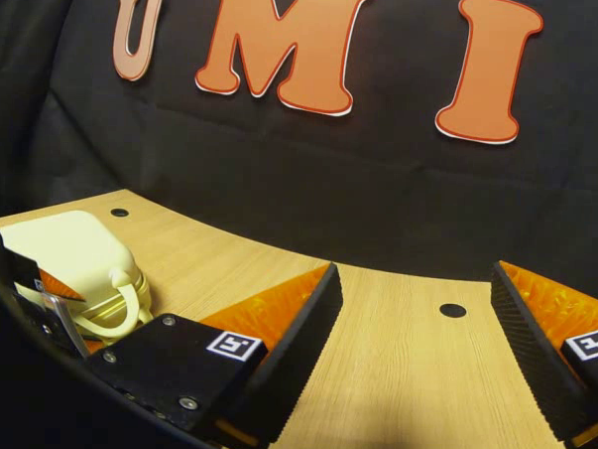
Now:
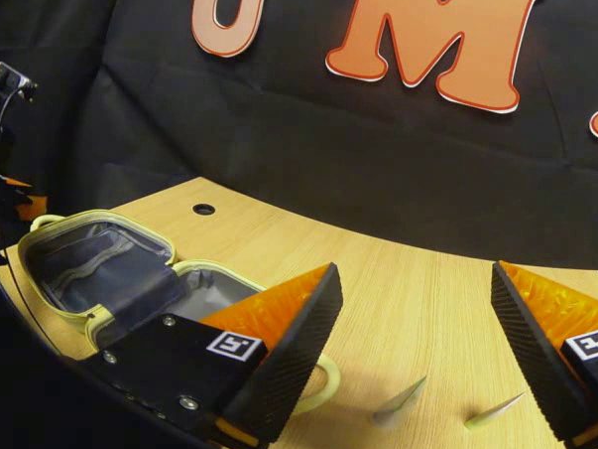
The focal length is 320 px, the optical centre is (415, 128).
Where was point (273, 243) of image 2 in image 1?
[163, 242]
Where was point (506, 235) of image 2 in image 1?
[367, 244]
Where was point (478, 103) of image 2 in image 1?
[315, 108]
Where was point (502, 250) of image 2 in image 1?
[374, 259]
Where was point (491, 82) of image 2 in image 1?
[324, 87]
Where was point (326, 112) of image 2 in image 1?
[200, 125]
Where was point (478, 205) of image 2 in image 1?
[333, 208]
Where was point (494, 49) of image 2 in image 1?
[324, 55]
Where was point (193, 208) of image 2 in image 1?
[111, 211]
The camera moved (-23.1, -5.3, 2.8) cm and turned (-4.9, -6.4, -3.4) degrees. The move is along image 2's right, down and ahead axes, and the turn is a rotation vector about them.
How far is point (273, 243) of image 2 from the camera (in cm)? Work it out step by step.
In image 1: (163, 242)
Lens distortion: too large to triangulate
Depth ≈ 55.2 cm
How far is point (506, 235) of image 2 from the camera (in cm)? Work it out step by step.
In image 1: (367, 244)
Lens distortion: too large to triangulate
Depth ≈ 62.6 cm
